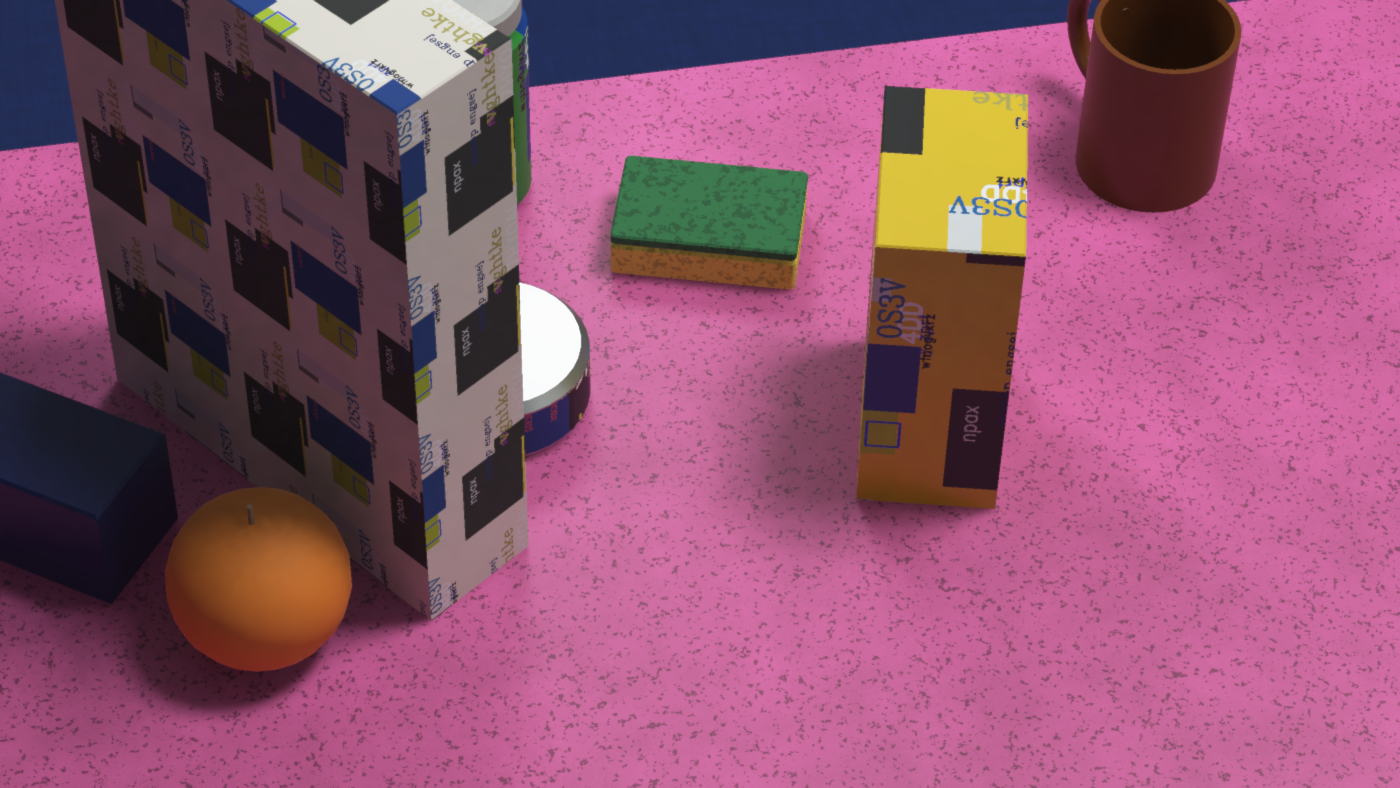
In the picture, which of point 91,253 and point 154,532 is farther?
point 91,253

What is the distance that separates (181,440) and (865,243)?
335mm

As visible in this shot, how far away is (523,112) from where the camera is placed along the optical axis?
1.530m

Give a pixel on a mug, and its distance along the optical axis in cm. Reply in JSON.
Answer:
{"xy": [1151, 111], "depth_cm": 153.0}

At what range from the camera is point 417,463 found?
132.6 centimetres

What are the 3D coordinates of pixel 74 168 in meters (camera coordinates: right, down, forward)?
(-0.300, -0.108, 1.585)

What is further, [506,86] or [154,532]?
[154,532]

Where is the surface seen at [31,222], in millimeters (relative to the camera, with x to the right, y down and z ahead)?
(-315, -81, 1559)

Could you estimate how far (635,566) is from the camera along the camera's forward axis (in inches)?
55.90

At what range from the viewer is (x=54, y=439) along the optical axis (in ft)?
4.554

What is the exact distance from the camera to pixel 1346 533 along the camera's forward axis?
1.439 m

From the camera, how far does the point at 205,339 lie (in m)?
1.402

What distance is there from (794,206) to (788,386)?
0.095 metres

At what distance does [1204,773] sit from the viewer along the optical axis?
4.426 feet

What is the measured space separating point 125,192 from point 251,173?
0.109 metres

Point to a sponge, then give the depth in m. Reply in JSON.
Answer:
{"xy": [709, 222], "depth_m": 1.529}

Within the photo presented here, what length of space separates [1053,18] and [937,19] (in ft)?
0.321

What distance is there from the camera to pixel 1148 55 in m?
1.590

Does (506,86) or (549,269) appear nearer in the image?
(506,86)
